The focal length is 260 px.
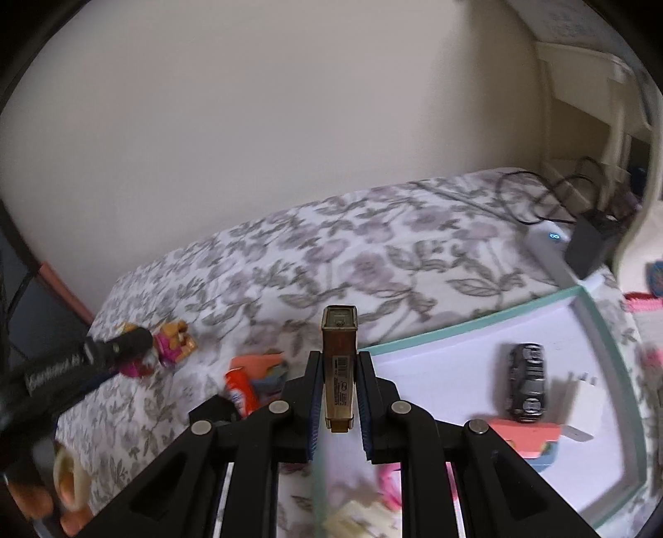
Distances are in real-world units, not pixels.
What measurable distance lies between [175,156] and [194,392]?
486mm

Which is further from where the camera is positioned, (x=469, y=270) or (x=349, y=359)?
(x=469, y=270)

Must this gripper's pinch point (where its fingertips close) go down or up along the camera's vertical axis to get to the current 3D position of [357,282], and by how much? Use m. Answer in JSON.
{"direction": "up", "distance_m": 0.048}

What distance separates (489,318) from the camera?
19.5cm

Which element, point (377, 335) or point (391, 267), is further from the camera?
point (391, 267)

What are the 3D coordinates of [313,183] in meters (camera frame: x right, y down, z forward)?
(-0.044, -0.210, 0.460)

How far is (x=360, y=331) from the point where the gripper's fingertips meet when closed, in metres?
0.137

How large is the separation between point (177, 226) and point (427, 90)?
25.30 inches

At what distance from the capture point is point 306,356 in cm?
26.5

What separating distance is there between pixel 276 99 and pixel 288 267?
30.9cm

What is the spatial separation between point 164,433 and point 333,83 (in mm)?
592

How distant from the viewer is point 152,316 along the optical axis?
1.411 feet

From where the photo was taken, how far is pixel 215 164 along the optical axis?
1.445 feet

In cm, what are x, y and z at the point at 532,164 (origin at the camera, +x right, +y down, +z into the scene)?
(41.0, -26.7, 36.4)

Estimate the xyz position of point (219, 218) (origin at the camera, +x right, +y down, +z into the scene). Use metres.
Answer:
(-0.271, -0.170, 0.532)

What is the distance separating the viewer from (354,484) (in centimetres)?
16.5

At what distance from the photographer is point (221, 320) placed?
0.343m

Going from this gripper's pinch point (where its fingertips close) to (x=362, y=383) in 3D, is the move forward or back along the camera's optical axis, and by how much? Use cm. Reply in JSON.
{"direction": "back", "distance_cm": 3.3}

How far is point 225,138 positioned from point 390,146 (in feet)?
1.037

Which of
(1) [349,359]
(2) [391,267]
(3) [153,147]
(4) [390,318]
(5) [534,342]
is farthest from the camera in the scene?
(3) [153,147]

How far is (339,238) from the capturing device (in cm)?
37.4

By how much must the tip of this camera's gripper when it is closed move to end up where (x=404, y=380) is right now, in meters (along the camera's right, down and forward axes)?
(0.060, 0.043, 0.084)

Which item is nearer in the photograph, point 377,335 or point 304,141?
point 377,335

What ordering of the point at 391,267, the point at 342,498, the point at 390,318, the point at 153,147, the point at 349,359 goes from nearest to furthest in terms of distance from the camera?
the point at 349,359
the point at 342,498
the point at 390,318
the point at 391,267
the point at 153,147

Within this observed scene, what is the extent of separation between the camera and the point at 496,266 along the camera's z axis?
0.837 ft

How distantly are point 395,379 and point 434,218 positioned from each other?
237mm

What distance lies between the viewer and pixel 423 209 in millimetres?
357
